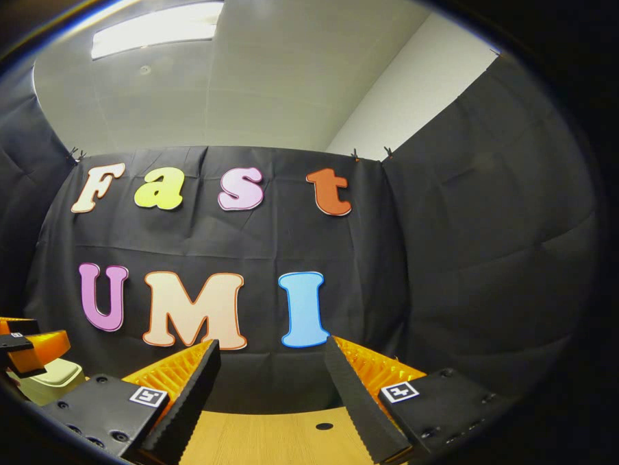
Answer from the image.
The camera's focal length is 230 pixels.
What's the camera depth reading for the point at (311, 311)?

About 68.0cm.

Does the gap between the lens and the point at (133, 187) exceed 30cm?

Yep.

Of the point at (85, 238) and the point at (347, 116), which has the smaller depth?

The point at (85, 238).

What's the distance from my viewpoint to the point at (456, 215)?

About 72.5cm.

